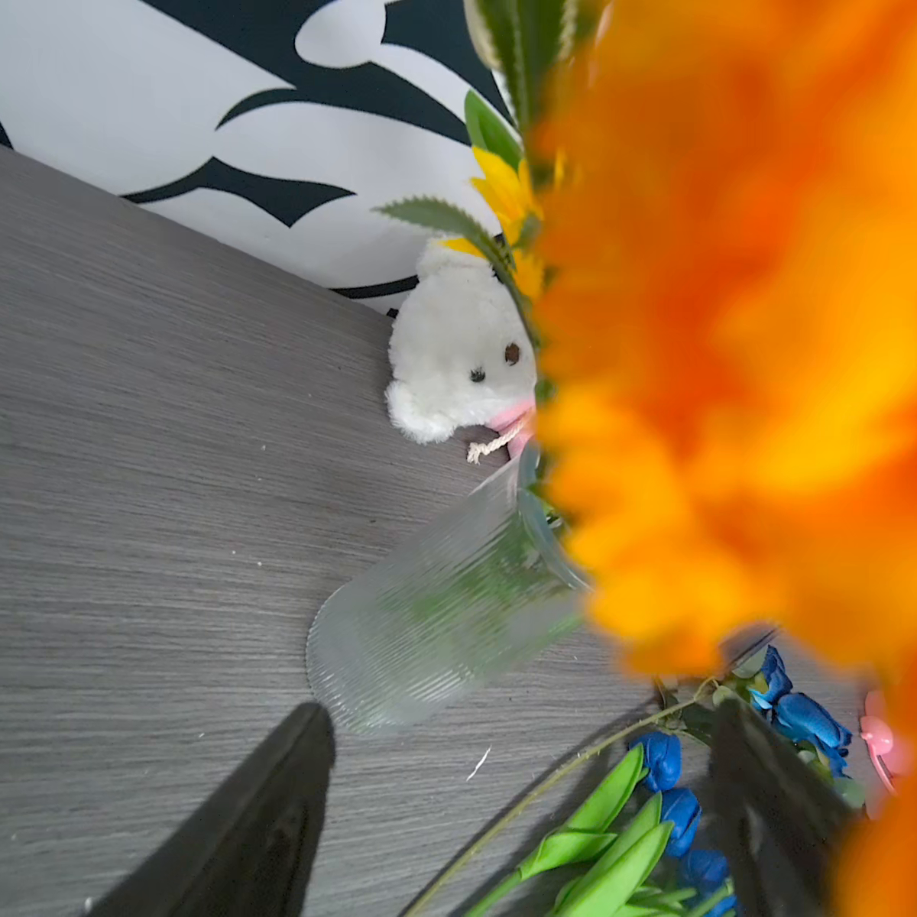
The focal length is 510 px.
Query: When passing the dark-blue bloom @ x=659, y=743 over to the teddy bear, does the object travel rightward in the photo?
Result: No.
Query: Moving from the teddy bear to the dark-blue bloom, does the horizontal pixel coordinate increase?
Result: Yes.
